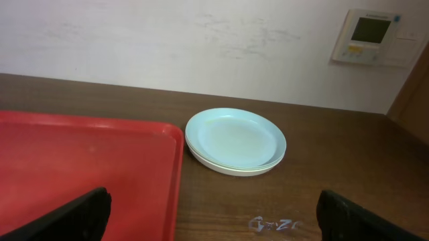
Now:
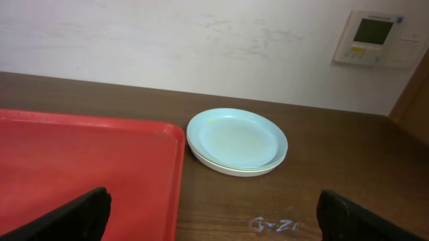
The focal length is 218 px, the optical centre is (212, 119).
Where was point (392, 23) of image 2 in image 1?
[389, 22]
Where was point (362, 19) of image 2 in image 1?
[360, 18]
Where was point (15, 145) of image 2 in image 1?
[12, 147]
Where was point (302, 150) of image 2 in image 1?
[301, 150]
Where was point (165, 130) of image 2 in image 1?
[163, 131]
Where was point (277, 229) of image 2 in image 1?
[277, 229]
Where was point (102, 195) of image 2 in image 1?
on the gripper
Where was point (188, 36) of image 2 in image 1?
[185, 36]
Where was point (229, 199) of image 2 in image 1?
[228, 198]
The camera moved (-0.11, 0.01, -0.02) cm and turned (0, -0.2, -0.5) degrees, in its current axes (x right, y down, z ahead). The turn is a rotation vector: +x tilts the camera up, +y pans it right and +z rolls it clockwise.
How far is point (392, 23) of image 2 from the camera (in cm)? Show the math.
Match in image 1: (389, 22)
Lens distortion: small
Corrected for the turn = (389, 22) rotated by (0, 0.2, 0.5) degrees = (391, 23)
Shift in x = 391 - 392 = -1 px, too small to triangulate
Depth: about 54.3 cm
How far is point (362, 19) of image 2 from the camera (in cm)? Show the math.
Match in image 1: (360, 18)
Lens distortion: small
Corrected for the turn = (360, 18) rotated by (0, 0.2, 0.5) degrees = (362, 19)
Shift in x = 362 - 362 = 0 px, too small to triangulate
Depth: about 53.8 cm
